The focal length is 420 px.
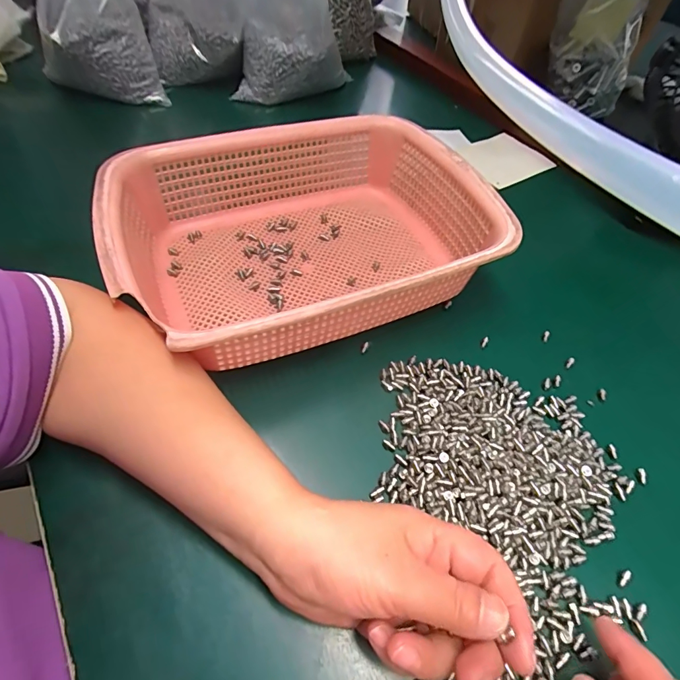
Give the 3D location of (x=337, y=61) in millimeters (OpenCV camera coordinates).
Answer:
(-3, -377, 564)

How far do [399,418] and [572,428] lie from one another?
12.6 cm

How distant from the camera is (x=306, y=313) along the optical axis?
254mm

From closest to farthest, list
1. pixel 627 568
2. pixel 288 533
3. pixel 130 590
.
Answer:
pixel 288 533
pixel 130 590
pixel 627 568

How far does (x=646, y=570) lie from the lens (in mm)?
251

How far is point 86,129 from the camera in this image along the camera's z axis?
2.125ft

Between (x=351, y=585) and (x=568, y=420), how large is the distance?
208 mm

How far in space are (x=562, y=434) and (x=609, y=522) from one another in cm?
6.0

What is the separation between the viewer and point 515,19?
53.9cm

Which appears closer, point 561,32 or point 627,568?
point 627,568

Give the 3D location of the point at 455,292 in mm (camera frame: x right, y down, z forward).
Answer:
(97, -40, 350)

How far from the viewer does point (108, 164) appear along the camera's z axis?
1.099 feet

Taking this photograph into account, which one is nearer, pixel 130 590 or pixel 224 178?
pixel 130 590

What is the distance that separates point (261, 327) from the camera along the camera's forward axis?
24.6cm

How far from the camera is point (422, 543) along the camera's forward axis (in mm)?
202

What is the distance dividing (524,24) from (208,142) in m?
0.448

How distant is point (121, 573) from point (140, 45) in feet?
2.090

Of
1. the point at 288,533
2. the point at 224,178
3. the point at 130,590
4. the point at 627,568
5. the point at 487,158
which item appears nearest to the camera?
the point at 288,533

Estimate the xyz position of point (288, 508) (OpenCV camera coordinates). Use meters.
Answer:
(-0.026, 0.083, 0.206)

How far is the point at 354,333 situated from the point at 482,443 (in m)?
0.122

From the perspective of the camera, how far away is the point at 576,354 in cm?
34.6

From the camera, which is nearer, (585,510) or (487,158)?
(585,510)

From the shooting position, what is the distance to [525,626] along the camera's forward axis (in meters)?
0.181
